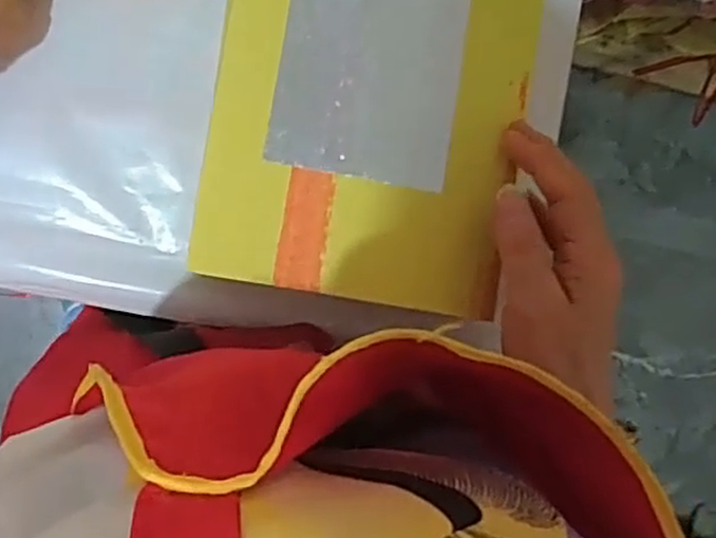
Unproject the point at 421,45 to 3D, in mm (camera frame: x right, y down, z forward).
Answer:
(31, -111, 373)

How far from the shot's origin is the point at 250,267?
1.175 feet

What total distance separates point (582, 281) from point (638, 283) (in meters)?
1.267

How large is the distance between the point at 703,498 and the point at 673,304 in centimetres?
36.0

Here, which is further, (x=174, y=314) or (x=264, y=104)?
(x=174, y=314)

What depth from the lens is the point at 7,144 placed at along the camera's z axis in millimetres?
398

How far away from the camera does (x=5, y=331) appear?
4.060 ft

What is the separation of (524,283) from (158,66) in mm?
233

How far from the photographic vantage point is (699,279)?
1.476 metres

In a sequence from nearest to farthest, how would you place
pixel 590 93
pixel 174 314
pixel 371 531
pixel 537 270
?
pixel 371 531, pixel 537 270, pixel 174 314, pixel 590 93

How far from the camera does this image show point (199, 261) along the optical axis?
35.4 cm

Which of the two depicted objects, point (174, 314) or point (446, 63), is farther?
point (174, 314)

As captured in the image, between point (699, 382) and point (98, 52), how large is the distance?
136.9cm

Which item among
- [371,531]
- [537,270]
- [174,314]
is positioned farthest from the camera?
[174,314]

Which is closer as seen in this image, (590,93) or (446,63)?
(446,63)

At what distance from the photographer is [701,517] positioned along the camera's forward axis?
150.6cm

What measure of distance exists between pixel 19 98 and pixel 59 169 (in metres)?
0.045

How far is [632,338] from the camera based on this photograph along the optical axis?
1.556 m

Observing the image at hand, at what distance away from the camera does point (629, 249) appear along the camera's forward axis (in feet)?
4.952

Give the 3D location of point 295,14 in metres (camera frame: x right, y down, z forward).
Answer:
(-0.031, -0.124, 0.357)

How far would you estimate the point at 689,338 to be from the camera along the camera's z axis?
149.8 cm

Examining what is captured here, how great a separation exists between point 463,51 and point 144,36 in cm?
17.9

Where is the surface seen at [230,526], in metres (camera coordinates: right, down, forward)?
(-0.030, 0.059, 0.180)
